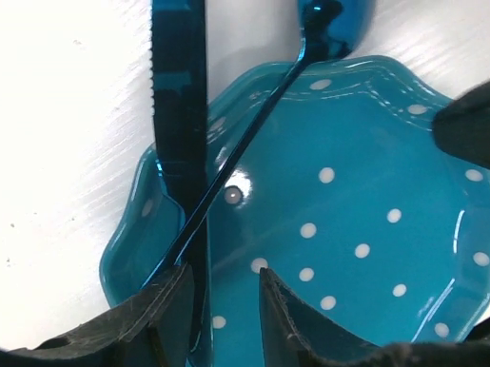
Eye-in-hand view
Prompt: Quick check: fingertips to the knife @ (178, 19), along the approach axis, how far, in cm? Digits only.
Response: 6.9

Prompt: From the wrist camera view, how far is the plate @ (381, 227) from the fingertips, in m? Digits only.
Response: 0.096

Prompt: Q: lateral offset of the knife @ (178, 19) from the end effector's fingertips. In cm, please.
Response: left by 1.6

